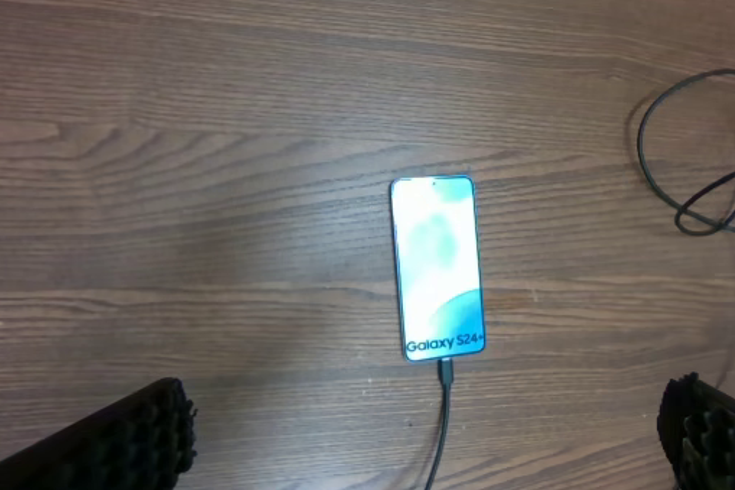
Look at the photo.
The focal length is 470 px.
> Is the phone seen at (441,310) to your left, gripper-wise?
nope
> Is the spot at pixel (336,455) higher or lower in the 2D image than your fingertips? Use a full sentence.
In the 2D image, the spot at pixel (336,455) appears lower than the fingertips.
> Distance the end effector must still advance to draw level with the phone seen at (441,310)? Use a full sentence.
Moving straight along its axis, the tool tip reaches the level of the phone seen at (441,310) after 27.1 centimeters.
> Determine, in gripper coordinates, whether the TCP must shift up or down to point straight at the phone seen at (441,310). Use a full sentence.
In the tool frame, pointing straight at the phone seen at (441,310) requires the gripper to move down.
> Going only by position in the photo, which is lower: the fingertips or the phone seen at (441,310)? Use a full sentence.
In the photo, the fingertips appear lower than the phone seen at (441,310).
